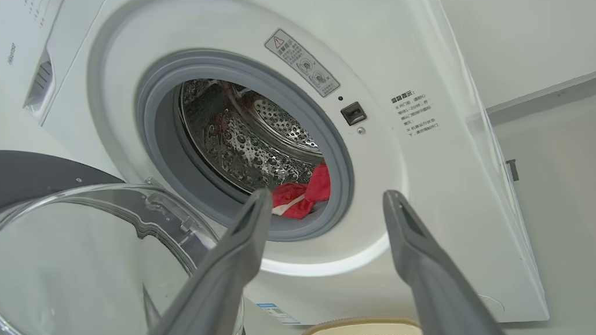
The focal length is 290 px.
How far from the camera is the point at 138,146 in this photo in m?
0.442

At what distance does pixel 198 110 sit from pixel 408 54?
0.441m

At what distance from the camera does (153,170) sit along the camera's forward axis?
47.3 centimetres

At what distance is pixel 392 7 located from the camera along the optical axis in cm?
20.6

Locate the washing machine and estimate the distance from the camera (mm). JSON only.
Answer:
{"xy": [454, 207], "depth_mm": 300}

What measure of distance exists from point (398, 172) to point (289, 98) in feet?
0.468

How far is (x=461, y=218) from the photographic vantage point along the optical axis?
1.005 feet

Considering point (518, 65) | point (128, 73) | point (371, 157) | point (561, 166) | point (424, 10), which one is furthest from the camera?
point (518, 65)

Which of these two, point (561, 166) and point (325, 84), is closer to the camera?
point (325, 84)

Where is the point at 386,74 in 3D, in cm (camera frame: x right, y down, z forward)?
(7.5, -7.9, 23.6)

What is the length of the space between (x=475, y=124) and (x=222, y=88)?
1.773ft

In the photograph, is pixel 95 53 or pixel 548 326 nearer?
pixel 95 53

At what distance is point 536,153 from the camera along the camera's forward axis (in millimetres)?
639

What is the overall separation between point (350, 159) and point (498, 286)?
0.889ft

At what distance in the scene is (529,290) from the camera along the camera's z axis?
34.7cm

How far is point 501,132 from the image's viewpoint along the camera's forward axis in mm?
762

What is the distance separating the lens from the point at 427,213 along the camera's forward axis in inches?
12.45

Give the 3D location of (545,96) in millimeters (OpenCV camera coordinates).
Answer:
(707, -205, 757)
